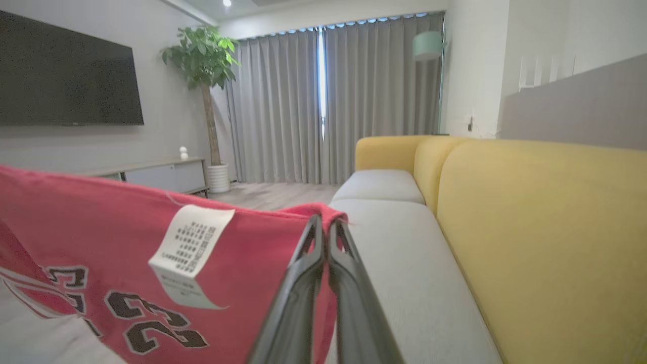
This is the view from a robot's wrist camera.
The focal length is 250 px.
Question: What's the z-distance of pixel <137, 163> from the camera? Round it.
Answer: about 2.3 m

Question: From where the camera sits, does pixel <149, 64> lie nearer than the red jersey at <100, 238>?
Answer: no

Question: What's the spatial distance between the red jersey at <100, 238> and pixel <291, 122>? Round it.
Answer: about 3.5 m

